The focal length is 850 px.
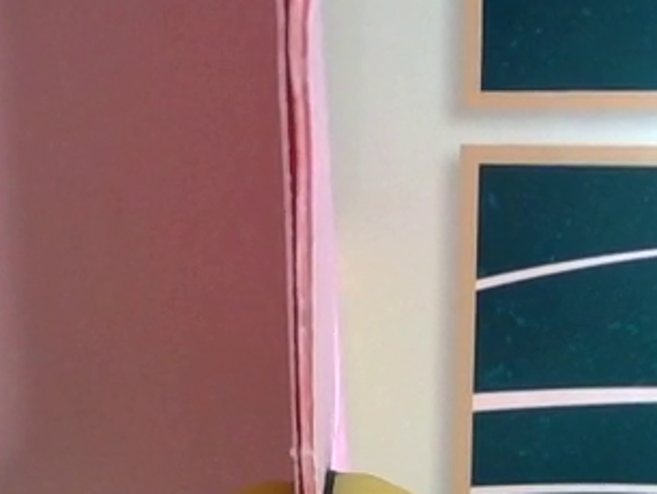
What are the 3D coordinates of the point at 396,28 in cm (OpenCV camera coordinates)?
(4.1, -13.2, 51.1)

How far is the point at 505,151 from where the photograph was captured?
506 mm

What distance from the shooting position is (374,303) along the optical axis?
1.721ft

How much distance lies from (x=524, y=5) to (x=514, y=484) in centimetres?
28.6

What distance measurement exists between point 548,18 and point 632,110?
7.2 centimetres

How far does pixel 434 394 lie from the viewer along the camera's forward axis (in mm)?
523

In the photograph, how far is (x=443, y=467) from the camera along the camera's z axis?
20.69 inches

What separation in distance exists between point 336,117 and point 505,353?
17.5 centimetres

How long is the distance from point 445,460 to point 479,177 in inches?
6.84

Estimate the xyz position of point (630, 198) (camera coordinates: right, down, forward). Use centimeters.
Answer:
(17.5, -2.8, 49.7)

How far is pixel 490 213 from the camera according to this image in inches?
20.10

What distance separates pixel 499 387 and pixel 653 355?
91 millimetres

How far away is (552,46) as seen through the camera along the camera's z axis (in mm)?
498

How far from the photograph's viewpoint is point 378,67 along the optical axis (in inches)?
20.24

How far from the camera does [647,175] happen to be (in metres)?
0.495

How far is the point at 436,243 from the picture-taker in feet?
1.695

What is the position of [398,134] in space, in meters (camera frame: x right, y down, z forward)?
(0.042, -0.069, 0.515)

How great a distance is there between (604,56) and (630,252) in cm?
11.4
